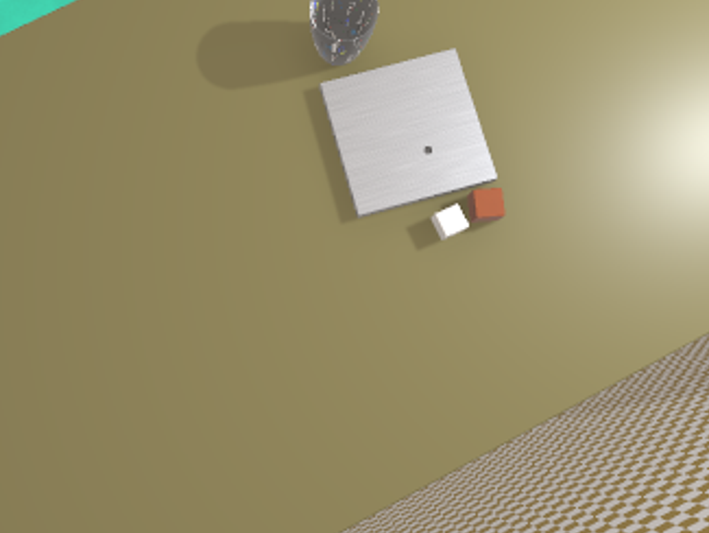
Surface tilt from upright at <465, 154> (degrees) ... 90
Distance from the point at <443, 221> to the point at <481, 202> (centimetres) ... 4.6
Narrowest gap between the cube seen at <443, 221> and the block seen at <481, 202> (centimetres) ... 1.0
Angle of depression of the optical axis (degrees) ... 82
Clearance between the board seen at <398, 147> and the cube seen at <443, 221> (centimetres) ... 1.7
